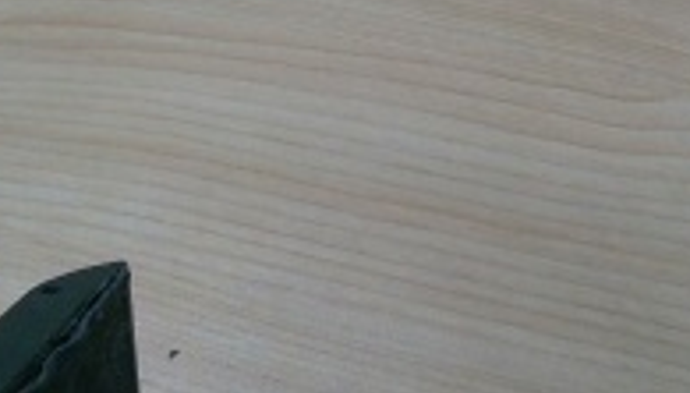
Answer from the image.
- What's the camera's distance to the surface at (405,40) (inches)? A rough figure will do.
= 9
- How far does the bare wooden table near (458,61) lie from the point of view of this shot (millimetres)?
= 210
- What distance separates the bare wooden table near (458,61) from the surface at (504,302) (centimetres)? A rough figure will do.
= 8
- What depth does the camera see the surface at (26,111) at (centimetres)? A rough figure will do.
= 21
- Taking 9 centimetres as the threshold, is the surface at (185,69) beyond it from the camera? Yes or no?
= yes
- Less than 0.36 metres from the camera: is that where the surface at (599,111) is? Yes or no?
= yes
